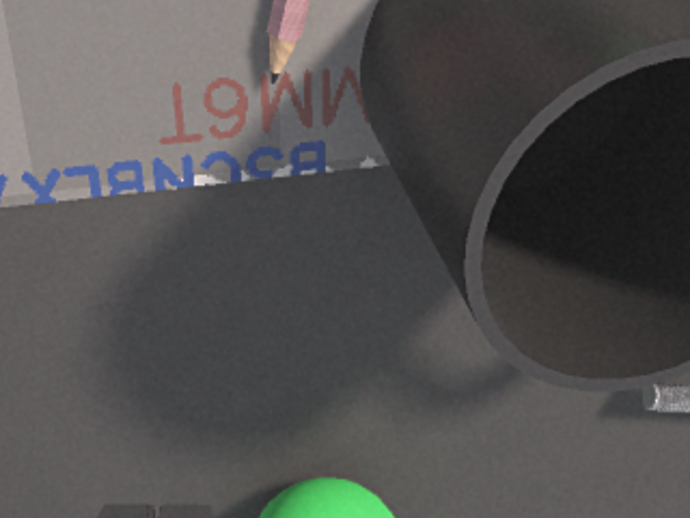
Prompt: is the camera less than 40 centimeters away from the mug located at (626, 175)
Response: yes

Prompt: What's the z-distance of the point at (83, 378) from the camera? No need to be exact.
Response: 30 centimeters

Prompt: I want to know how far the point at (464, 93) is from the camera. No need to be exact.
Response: 21 centimeters

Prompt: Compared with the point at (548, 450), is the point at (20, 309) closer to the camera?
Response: yes

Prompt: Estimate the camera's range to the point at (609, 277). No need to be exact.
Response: 25 centimeters

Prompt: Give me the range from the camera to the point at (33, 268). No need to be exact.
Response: 28 centimeters

